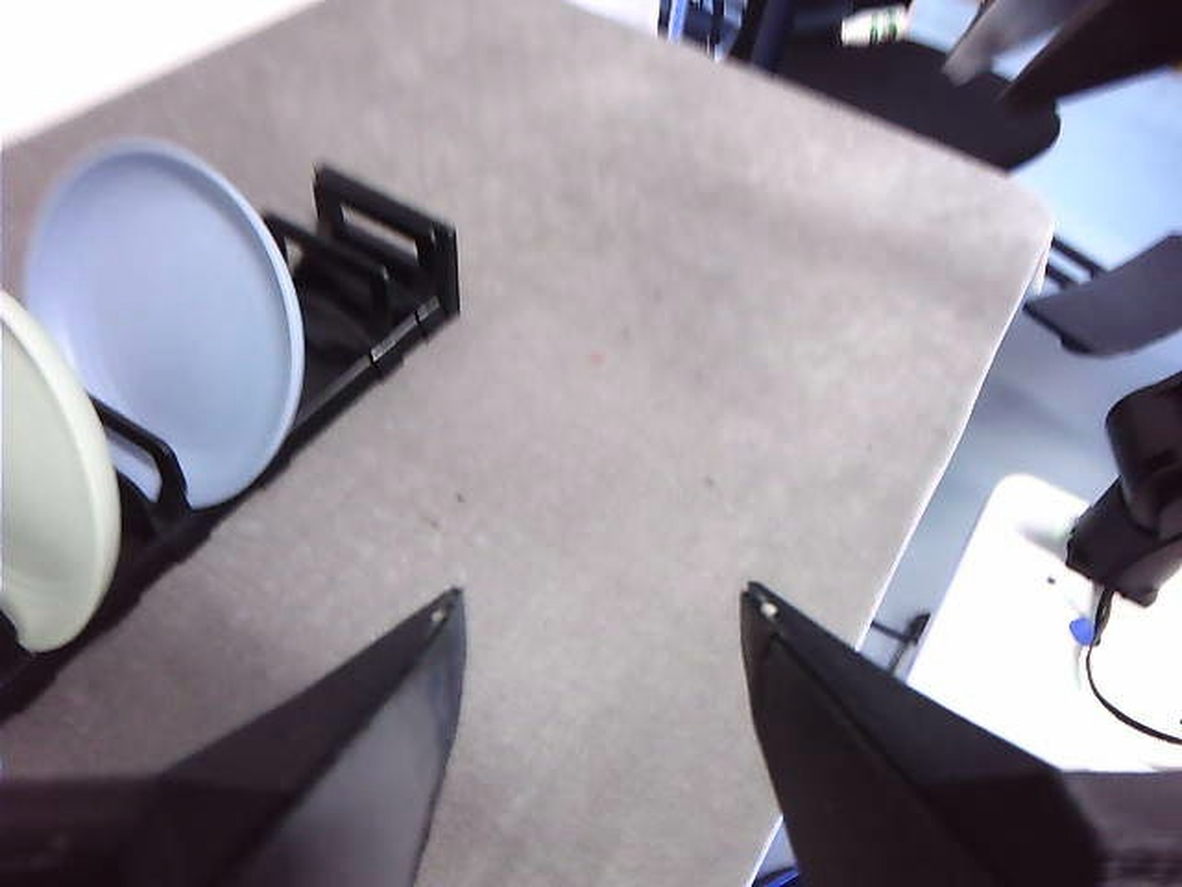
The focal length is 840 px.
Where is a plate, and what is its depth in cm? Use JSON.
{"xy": [157, 281], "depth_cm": 48.5}
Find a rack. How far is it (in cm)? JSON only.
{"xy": [375, 272], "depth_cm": 54.9}
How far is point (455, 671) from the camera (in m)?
0.120
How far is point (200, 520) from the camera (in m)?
0.487
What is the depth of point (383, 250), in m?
0.600
